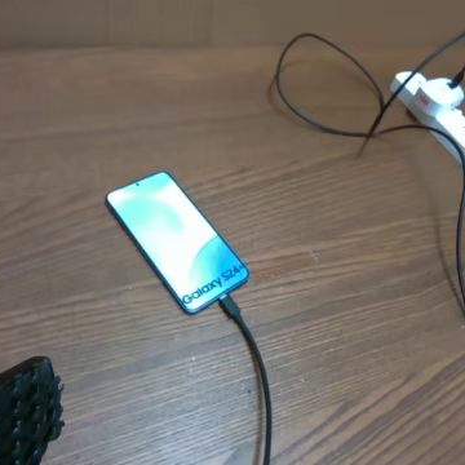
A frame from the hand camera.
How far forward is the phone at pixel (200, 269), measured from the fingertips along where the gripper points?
About 27.7cm along the axis.

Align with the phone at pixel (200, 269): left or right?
It's left for the phone at pixel (200, 269).

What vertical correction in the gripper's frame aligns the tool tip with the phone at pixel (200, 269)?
You'd move 13.7cm down.

